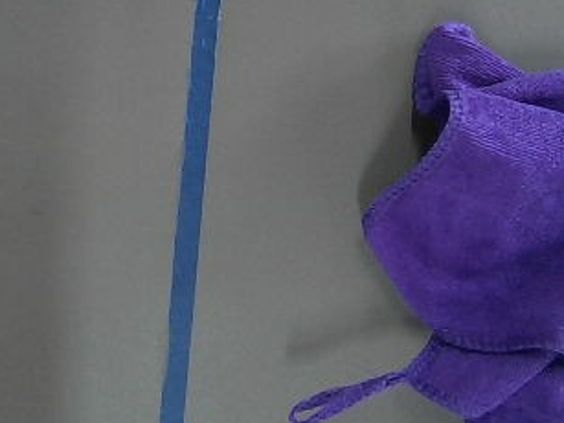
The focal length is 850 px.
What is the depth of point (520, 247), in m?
0.338
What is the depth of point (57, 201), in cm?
34.9
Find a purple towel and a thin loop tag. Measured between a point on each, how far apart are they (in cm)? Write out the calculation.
Purple towel: pixel (557, 238), depth ≈ 33.9 cm
Thin loop tag: pixel (320, 407), depth ≈ 35.8 cm
Difference in the image plane ≈ 11.8 cm
Depth difference = 35.8 − 33.9 = 1.9 cm
Distance = √(difference in the image plane² + depth difference²) = √(11.8² + 1.9²) = 12.0 cm
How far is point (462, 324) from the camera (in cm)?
34.2
